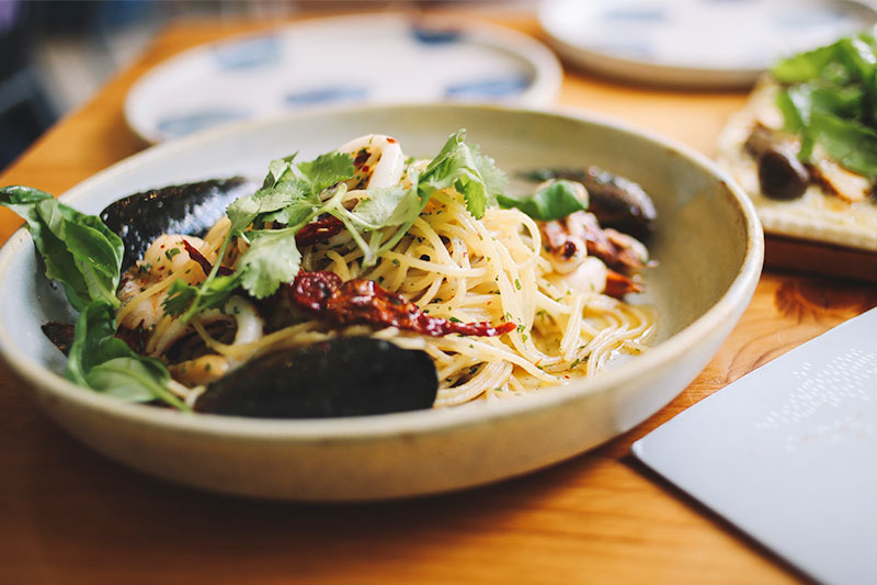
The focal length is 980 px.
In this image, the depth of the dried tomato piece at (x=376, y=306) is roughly 267 mm.
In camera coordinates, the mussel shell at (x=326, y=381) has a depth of 241 mm.
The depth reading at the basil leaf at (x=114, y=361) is 255 mm.
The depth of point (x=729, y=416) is 261 mm.
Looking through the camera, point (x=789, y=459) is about 246 mm away.
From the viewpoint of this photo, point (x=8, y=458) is 261 mm away.
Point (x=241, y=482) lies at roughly 226 mm from the camera.
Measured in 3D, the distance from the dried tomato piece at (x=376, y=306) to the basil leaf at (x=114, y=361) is 70 mm.
